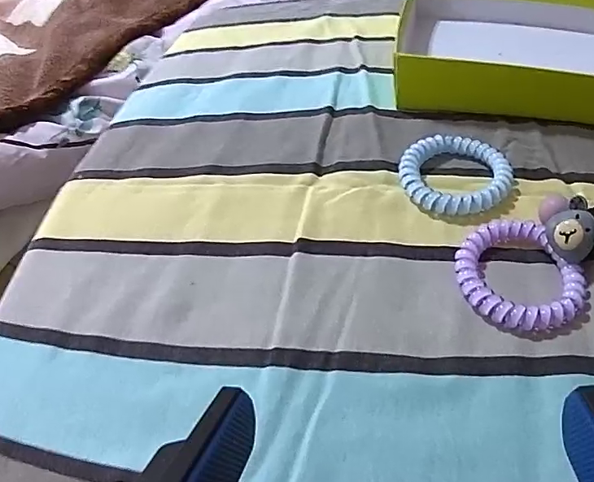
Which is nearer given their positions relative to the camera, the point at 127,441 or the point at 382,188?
the point at 127,441

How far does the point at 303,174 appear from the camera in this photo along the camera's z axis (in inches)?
9.37

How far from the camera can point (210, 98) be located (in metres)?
0.309

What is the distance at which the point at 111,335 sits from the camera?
19.0 centimetres

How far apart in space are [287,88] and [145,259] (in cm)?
14.7

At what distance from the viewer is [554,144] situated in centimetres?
23.0

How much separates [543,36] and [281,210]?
0.250 metres

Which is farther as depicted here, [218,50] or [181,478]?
[218,50]

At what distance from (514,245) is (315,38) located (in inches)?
9.32

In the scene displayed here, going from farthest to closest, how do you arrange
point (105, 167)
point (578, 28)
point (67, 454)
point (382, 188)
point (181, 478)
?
point (578, 28) → point (105, 167) → point (382, 188) → point (67, 454) → point (181, 478)

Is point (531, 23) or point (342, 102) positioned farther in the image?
point (531, 23)

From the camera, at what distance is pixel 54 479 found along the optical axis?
149 mm

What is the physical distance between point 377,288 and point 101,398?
0.113 m

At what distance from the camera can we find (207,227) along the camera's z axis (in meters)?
0.224

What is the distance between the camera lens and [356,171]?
232mm

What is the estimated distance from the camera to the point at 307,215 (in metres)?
0.217

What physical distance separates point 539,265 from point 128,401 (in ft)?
0.539

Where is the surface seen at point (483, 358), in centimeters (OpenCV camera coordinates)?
(6.2, 4.0, 15.6)

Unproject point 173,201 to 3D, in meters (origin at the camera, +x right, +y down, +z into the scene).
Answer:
(-0.061, -0.019, 0.241)

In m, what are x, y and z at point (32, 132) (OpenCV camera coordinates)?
(-0.280, -0.111, 0.462)

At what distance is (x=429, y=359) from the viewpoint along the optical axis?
0.160 meters

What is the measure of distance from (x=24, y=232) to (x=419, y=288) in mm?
464

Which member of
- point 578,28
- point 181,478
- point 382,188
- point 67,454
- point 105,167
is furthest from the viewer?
point 578,28
